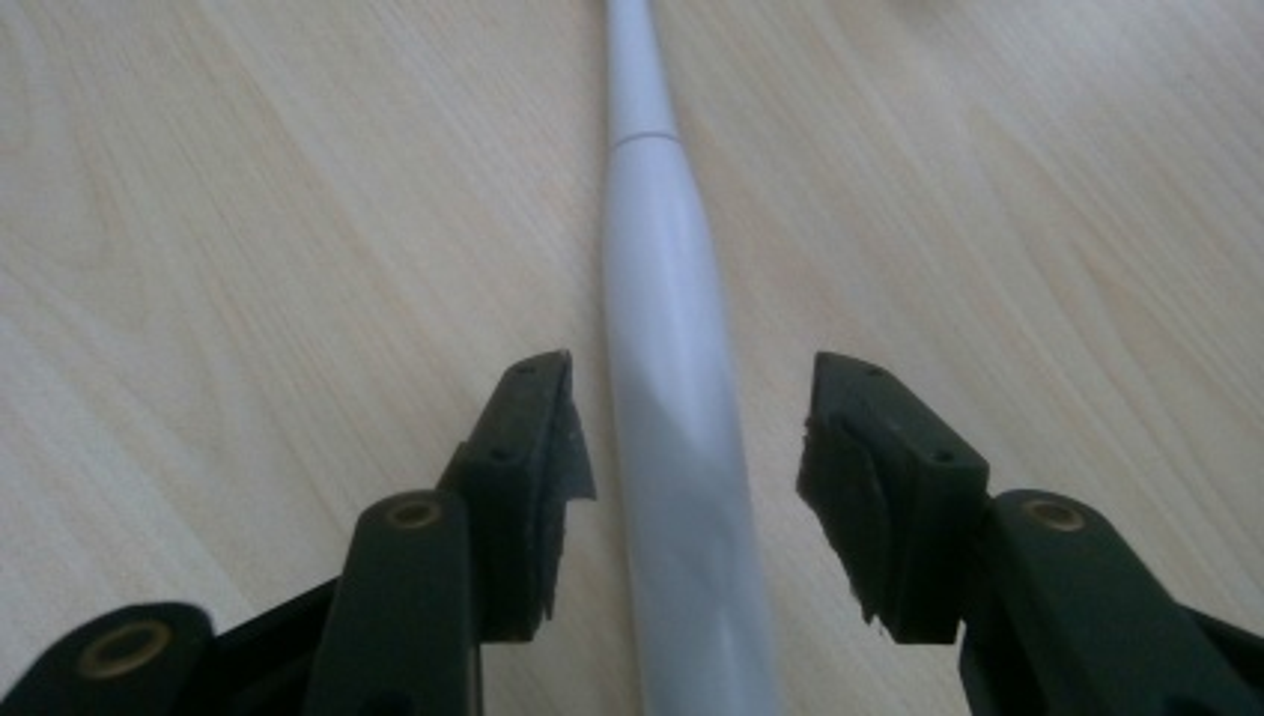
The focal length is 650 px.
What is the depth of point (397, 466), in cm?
13.5
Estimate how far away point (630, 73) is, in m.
0.151
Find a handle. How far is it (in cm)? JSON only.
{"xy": [666, 281], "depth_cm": 13.4}
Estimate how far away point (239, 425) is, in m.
0.132
